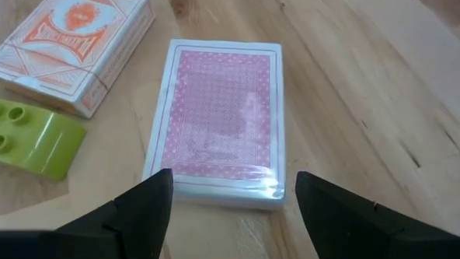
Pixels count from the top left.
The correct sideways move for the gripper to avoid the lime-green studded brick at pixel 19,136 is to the right.
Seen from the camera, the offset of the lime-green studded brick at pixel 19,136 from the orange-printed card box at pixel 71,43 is 1.1 cm to the left, 5.6 cm down and 2.7 cm back.
